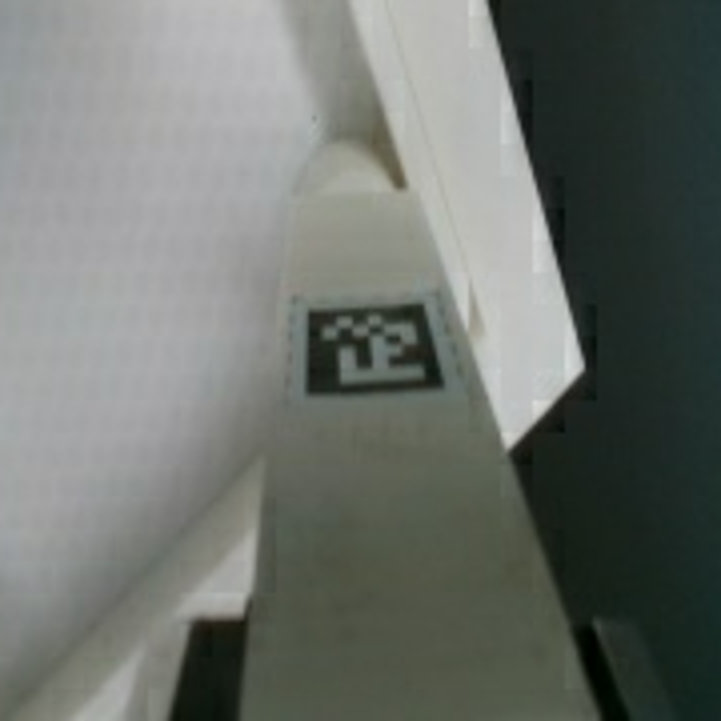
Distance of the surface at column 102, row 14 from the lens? about 16 centimeters
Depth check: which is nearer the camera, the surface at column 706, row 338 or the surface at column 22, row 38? the surface at column 22, row 38
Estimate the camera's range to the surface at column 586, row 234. about 19 centimeters
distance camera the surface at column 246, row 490 about 19 centimeters
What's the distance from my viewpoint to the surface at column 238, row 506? about 19 centimeters
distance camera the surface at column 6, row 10 about 16 centimeters
